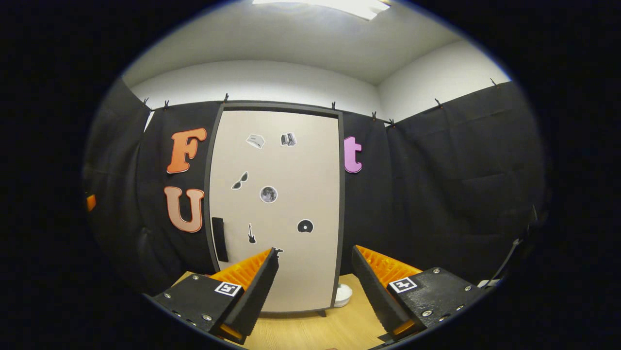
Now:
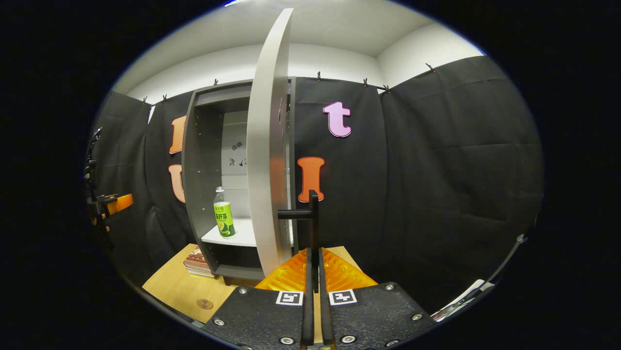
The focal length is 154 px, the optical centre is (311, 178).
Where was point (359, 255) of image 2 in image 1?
hidden
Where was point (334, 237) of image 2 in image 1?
hidden
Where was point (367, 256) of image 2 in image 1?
hidden
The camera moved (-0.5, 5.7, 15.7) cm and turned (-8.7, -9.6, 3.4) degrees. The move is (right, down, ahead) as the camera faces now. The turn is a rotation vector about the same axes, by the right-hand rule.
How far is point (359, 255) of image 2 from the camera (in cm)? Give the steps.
Match in image 1: hidden, so can't triangulate
Estimated depth ≈ 42.0 cm
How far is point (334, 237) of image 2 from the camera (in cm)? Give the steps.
Match in image 1: hidden, so can't triangulate
Estimated depth ≈ 40.8 cm
